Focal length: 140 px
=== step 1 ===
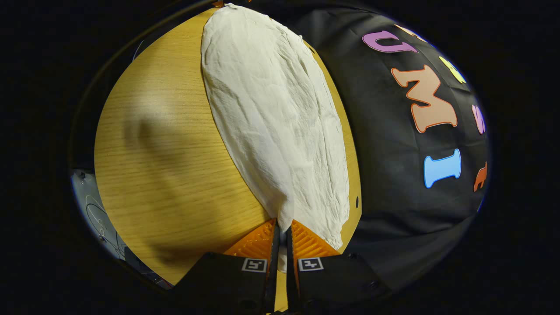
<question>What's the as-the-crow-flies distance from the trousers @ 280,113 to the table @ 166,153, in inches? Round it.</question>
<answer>Best guess: 6 inches.</answer>
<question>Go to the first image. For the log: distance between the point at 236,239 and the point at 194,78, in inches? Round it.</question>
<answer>Close to 7 inches.</answer>
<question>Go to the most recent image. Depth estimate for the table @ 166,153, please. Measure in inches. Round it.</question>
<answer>3 inches from the camera.</answer>
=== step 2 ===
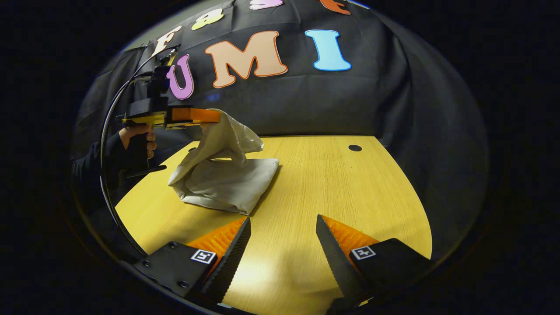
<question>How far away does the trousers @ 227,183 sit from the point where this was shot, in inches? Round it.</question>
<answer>Roughly 14 inches from the viewpoint.</answer>
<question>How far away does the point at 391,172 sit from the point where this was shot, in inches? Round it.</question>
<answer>Its depth is about 14 inches.</answer>
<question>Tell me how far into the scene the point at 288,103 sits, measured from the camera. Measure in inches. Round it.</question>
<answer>It's about 23 inches away.</answer>
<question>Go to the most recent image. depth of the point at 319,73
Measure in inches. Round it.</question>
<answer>I'd estimate 18 inches.</answer>
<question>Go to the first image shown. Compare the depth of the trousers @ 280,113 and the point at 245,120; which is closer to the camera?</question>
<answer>The point at 245,120 sits closer.</answer>
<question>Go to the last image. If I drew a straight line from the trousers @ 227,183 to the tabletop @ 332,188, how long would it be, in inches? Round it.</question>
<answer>My estimate is 11 inches.</answer>
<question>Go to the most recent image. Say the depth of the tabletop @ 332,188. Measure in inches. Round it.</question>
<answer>Roughly 14 inches.</answer>
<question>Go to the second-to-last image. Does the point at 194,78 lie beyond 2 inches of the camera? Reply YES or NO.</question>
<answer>YES</answer>
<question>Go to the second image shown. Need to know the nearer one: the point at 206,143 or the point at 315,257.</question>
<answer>I'd say the point at 315,257.</answer>
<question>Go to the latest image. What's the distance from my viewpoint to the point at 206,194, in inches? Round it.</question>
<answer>Looks like 13 inches.</answer>
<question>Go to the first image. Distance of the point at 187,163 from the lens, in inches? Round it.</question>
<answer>That's 3 inches.</answer>
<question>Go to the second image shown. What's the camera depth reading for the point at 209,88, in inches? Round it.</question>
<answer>Estimated at 22 inches.</answer>
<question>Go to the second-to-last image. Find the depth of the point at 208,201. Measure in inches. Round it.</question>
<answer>About 4 inches from the camera.</answer>
